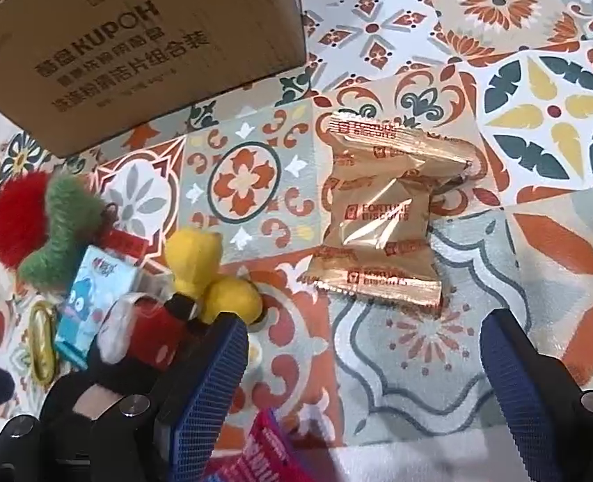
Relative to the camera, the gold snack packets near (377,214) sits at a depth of 0.175 metres.
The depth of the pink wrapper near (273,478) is 0.164 metres.
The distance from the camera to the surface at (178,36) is 0.230 metres.
